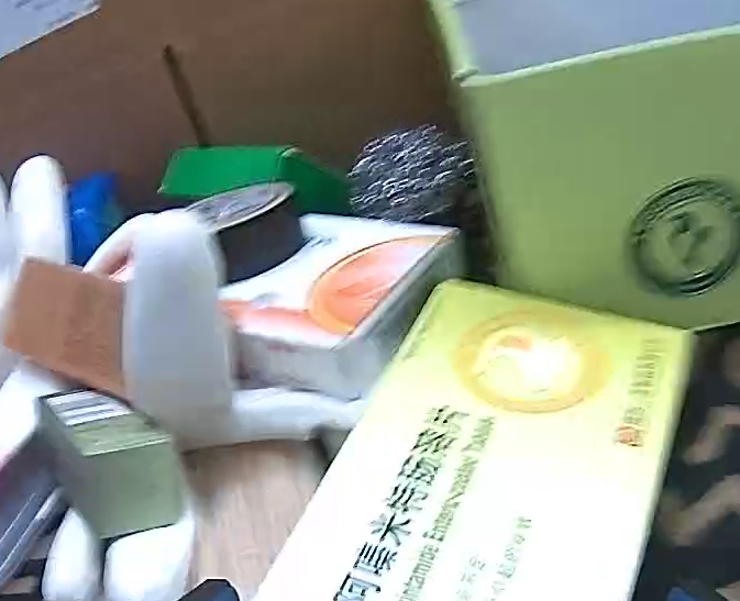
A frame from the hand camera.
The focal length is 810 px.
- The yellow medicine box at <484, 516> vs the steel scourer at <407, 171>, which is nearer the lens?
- the yellow medicine box
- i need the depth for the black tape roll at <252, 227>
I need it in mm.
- approx. 249 millimeters
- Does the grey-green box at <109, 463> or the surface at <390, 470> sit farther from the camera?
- the grey-green box at <109, 463>
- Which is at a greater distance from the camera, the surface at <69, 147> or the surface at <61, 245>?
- the surface at <69, 147>
